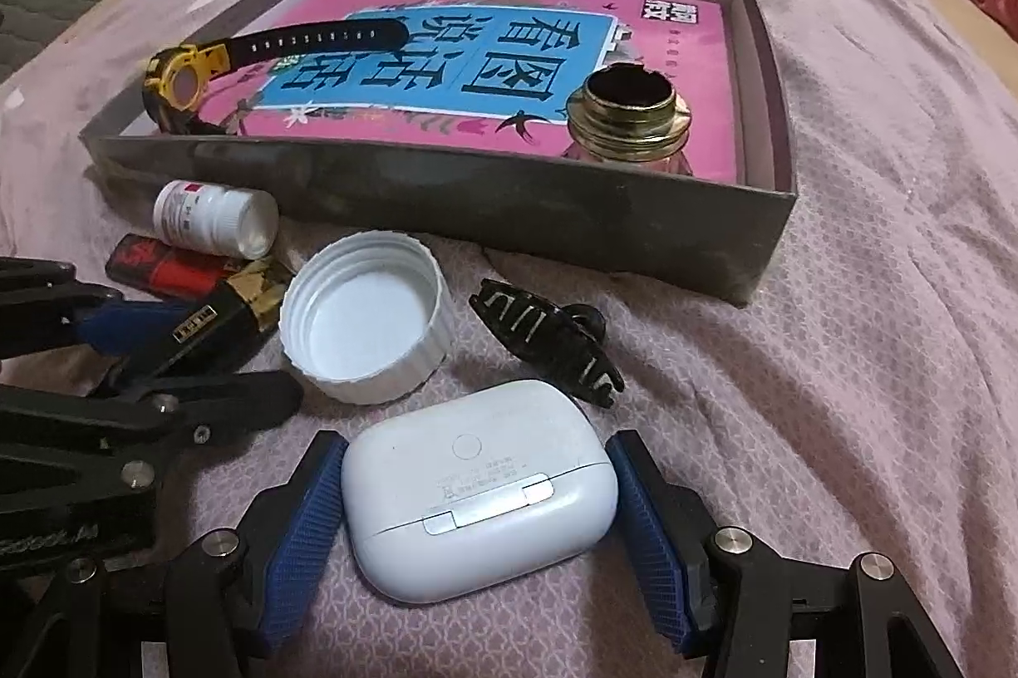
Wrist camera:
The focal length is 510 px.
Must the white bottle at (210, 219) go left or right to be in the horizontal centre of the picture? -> Right
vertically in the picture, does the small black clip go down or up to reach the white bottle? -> Up
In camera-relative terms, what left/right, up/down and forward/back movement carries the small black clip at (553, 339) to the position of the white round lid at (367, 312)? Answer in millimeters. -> Left: 51 millimeters, then up: 6 millimeters, then forward: 23 millimeters
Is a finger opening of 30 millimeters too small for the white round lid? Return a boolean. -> True
